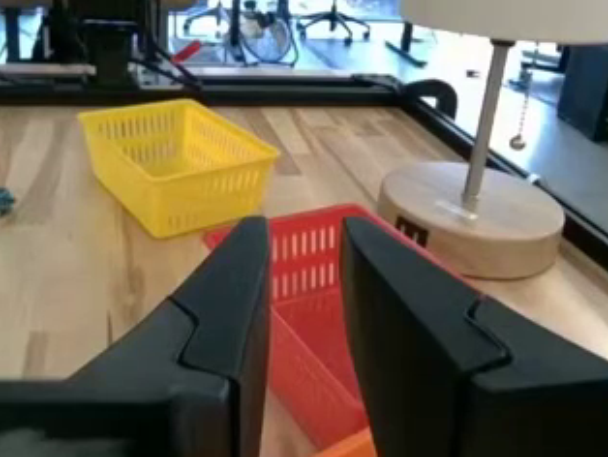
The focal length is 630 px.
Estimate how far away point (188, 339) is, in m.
0.065
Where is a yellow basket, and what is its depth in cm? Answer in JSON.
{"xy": [148, 138], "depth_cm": 59.5}
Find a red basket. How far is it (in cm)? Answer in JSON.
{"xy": [314, 386], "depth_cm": 27.7}
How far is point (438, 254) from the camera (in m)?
0.446
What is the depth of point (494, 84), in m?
0.457
